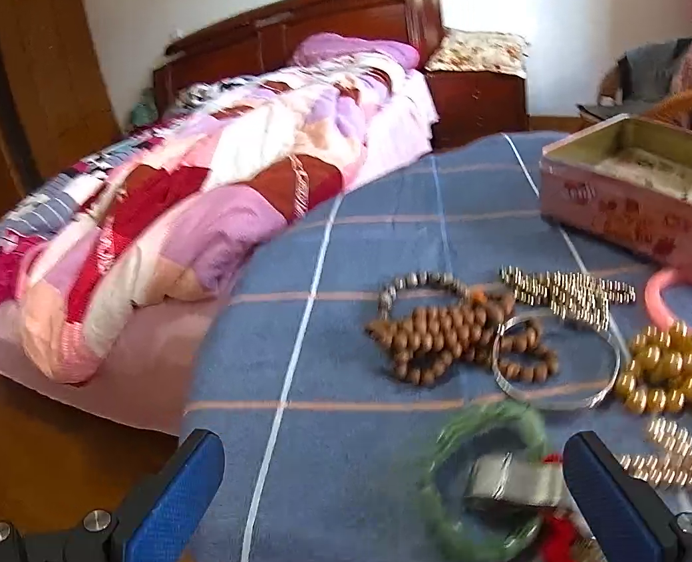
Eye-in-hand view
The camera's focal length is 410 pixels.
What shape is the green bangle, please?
A round ring
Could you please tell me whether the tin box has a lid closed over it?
No, the tin box is open at the top.
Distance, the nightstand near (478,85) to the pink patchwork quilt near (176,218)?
182.7 cm.
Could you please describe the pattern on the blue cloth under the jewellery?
Crossing white and orange lines
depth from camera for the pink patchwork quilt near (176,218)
59.5 cm.
